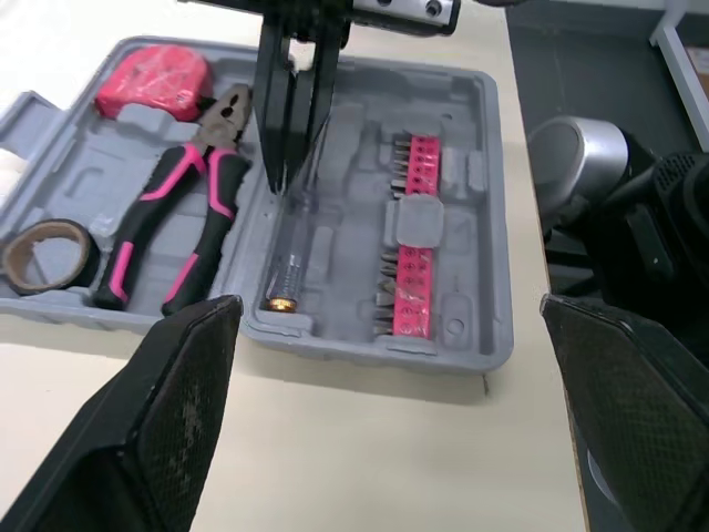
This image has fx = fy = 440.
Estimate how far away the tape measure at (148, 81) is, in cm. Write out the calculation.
Real size ≈ 6.0 cm
Endpoints: (106, 79), (211, 84)
Size in pixels = √((211 − 106)² + (84 − 79)²) = 105 px
Depth = focal length × real size ÷ size in pixels = 440 × 6.0 ÷ 105 = 25.1 cm
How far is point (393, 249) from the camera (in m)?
0.208
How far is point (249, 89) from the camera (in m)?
0.263
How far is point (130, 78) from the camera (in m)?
0.257
